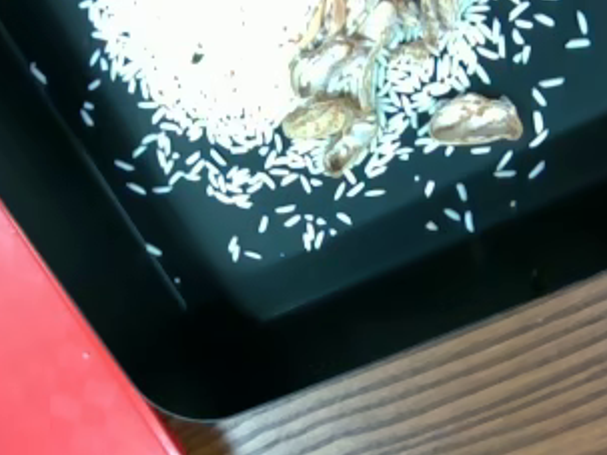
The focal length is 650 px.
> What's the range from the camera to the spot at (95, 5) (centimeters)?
approximately 20.5 cm
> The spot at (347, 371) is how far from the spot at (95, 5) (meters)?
approximately 0.137 m
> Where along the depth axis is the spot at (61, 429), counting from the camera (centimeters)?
approximately 26.9 cm
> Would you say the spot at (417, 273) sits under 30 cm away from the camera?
yes
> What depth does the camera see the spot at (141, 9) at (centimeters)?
approximately 20.3 cm
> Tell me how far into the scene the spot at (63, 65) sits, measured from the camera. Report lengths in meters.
approximately 0.213 m
